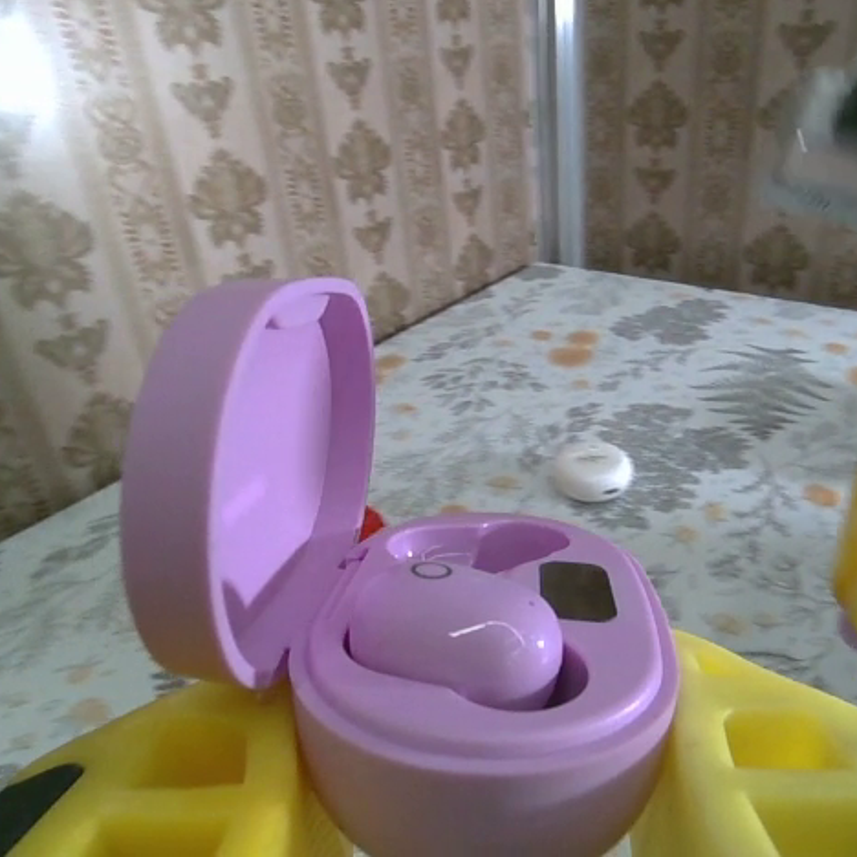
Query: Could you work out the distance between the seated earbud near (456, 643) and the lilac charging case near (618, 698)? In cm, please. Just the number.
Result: 1.5
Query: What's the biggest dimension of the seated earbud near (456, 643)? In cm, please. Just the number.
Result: 2.1
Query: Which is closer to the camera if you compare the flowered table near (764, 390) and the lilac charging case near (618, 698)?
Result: lilac charging case
